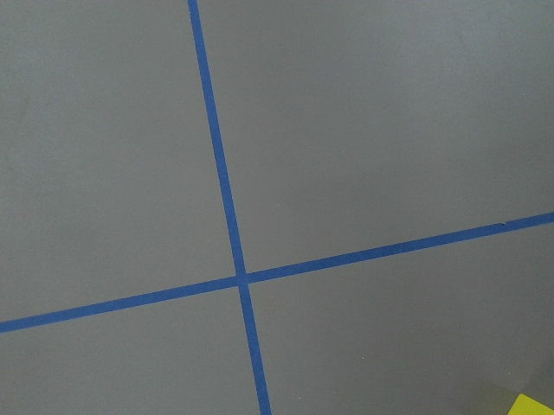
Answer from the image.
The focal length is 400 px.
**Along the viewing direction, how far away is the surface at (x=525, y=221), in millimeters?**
406 millimeters

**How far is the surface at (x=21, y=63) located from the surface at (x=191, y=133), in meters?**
0.21 meters

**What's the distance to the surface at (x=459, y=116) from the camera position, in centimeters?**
42 centimeters

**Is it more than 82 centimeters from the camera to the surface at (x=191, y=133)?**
No

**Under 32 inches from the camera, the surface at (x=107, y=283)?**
Yes

